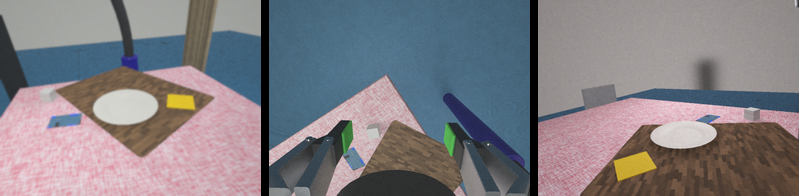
Tell me the distance from the viewpoint to the card seen at (353, 159). Use millimeters. Roughly is fine. Write numbers in words.
Five hundred fifty-seven millimetres
the depth at the spot at (375, 49), in millimeters? Roughly is fine. Write numbers in words.
One thousand one hundred forty-nine millimetres
If you stretched a string from the card seen at (353, 159) straight to the block seen at (373, 131), how long would it be, in millimeters? Roughly is fine. Write numbers in words.
One hundred sixty-one millimetres
which one is more distant the block seen at (373, 131) or the spot at (422, 51)
The spot at (422, 51)
